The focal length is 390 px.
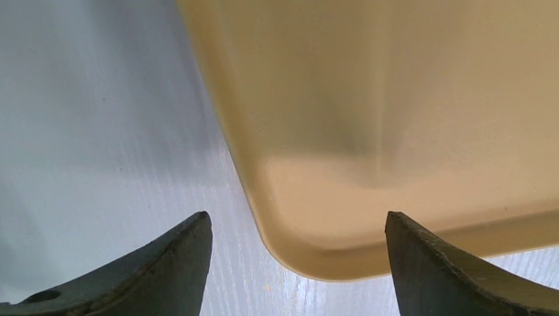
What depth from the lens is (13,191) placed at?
17.0cm

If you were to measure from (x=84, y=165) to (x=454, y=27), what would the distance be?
14.8 centimetres

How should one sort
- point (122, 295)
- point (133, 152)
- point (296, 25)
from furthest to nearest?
point (133, 152), point (296, 25), point (122, 295)

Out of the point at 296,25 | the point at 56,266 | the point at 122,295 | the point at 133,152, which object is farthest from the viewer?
the point at 56,266

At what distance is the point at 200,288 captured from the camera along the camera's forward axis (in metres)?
0.130

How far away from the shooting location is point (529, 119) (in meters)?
0.145

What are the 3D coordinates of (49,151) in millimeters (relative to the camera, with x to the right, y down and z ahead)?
(-90, -2, 160)

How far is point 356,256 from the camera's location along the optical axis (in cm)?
17.9

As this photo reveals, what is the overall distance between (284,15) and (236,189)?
7.2 centimetres

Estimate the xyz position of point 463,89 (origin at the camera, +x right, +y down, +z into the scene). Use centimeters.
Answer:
(6.7, -2.5, 14.0)

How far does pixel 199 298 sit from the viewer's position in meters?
0.131

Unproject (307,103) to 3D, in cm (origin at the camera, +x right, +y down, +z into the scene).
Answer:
(1.1, -2.0, 14.5)

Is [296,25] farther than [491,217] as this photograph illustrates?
No

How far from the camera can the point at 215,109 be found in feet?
0.479

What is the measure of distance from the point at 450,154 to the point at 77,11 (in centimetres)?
14.3

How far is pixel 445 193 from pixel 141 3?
136 mm

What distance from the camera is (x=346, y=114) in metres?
0.147

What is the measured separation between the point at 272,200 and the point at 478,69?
94mm

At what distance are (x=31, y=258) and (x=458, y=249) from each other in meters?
0.188

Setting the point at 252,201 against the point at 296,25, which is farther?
the point at 252,201

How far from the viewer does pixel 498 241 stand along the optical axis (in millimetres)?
171

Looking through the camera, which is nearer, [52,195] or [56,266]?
[52,195]

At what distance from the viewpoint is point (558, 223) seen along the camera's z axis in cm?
16.6
